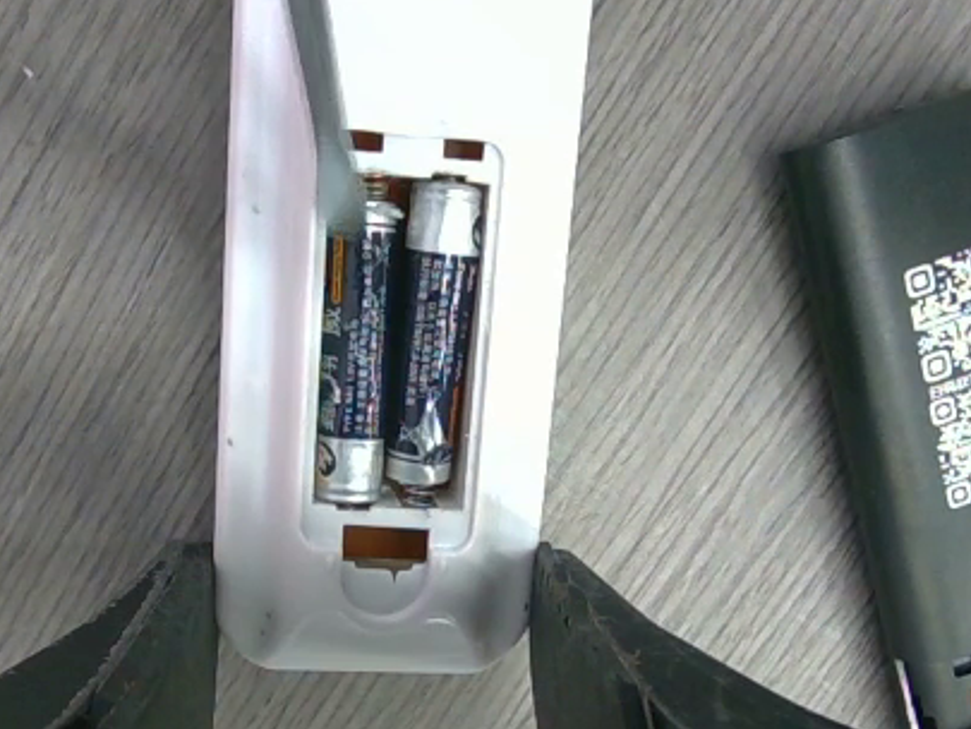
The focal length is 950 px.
Which sideways direction should the gripper take to stay clear of the dark battery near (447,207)? Left
Would the gripper's fingertips be short of the dark battery after a 1.3 cm push forward? True or false? True
